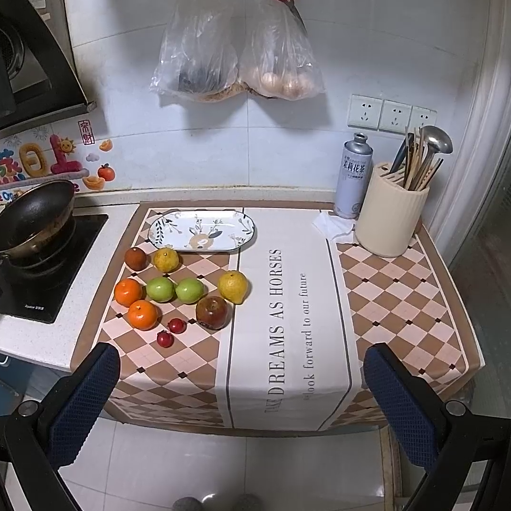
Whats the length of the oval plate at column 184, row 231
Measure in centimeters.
28 centimetres.
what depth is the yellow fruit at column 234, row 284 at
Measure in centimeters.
60 centimetres.
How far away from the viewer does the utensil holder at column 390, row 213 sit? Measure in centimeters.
62 centimetres.
